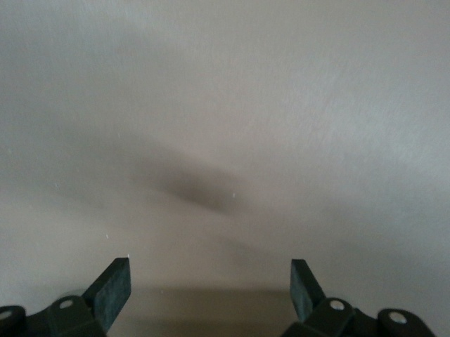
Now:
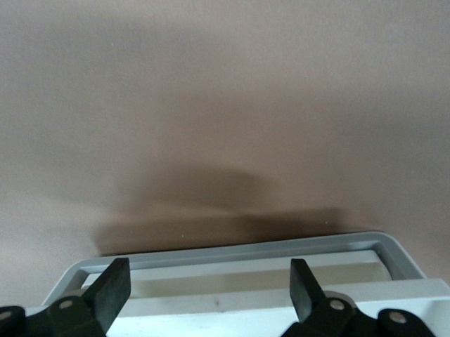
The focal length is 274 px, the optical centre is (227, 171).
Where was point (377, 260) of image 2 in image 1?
out of view
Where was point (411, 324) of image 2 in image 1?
on the gripper
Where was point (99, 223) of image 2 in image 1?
out of view
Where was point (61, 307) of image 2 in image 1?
on the gripper
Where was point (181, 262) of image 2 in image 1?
out of view
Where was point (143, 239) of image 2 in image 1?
out of view
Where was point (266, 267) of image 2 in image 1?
out of view
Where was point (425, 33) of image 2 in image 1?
hidden
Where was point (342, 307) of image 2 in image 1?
on the gripper
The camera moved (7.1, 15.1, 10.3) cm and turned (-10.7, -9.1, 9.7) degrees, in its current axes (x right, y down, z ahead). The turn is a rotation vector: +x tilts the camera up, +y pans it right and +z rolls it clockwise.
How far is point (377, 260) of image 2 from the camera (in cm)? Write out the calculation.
Same point in image 1: out of view, so can't triangulate
Estimated depth ≈ 21.1 cm
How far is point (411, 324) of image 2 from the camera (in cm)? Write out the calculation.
Same point in image 1: it moves with the camera, so can't triangulate
Estimated depth ≈ 9.2 cm
